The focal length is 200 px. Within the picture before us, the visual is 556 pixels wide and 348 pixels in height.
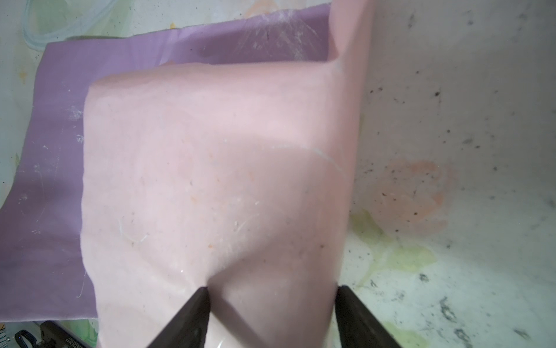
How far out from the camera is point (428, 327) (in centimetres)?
12.3

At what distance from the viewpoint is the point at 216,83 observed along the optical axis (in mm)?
82

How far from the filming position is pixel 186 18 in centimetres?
17.4

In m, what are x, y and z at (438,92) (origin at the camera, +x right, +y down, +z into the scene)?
(0.091, -0.043, 0.116)

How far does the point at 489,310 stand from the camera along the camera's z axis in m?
0.112

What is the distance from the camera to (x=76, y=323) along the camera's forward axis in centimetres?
29.0

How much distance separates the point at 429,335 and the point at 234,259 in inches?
5.48

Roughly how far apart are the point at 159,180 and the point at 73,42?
27.1 centimetres

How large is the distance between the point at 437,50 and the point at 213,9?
160 millimetres

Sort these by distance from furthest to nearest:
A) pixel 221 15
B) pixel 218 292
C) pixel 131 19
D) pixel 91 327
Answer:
pixel 91 327, pixel 131 19, pixel 221 15, pixel 218 292

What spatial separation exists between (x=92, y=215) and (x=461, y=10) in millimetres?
229

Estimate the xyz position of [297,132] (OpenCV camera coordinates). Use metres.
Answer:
(0.007, -0.014, 0.072)

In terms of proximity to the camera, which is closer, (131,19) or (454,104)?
(454,104)

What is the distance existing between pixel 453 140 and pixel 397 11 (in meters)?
0.077

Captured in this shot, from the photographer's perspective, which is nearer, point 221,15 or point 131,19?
point 221,15

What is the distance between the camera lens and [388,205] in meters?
0.127

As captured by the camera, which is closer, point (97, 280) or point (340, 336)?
point (340, 336)

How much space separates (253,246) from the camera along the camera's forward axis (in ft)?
0.253

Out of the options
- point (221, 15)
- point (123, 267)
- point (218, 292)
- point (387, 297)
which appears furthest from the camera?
point (221, 15)

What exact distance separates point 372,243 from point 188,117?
13.0 centimetres

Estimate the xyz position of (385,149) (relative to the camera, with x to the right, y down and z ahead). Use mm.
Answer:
(68, -14, 126)

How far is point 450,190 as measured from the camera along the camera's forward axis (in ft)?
0.380

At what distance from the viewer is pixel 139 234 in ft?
0.328
